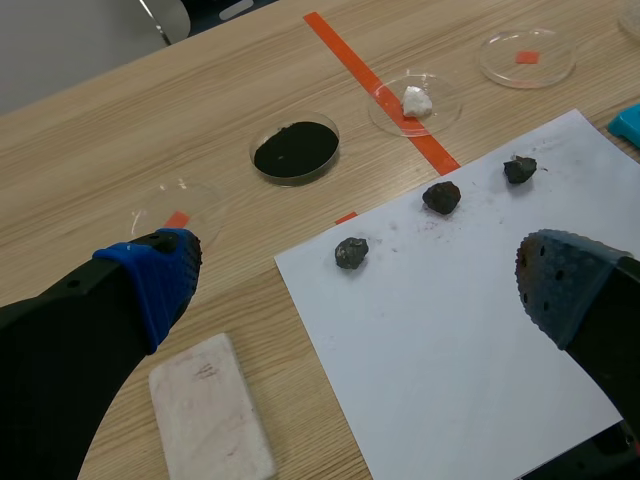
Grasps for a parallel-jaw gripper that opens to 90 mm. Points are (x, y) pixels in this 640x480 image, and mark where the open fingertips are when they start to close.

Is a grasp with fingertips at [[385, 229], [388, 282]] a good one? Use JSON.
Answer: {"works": false, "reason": "misses"}

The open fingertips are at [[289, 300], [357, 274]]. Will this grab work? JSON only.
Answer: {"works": false, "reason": "slips"}

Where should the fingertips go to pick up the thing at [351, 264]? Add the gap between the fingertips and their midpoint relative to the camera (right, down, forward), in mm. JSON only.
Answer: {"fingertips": [[323, 262], [383, 250]], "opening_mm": 48, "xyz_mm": [24, 7, 310]}

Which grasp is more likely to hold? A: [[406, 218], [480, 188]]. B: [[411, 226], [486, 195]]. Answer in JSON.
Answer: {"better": "A", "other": "slips"}

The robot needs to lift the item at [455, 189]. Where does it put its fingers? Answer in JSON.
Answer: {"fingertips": [[415, 195], [467, 206]]}

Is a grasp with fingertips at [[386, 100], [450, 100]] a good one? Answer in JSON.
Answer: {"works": true}

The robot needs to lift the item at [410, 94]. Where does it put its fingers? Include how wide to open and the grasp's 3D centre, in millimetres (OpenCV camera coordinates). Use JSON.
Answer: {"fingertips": [[392, 105], [442, 103]], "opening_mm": 48, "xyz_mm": [93, -142, 389]}

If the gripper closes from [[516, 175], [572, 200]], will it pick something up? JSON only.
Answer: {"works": false, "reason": "finger_hits_object"}

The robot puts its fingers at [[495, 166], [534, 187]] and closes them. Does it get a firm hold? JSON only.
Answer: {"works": true}

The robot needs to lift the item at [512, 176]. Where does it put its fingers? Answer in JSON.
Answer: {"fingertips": [[488, 167], [545, 182]]}

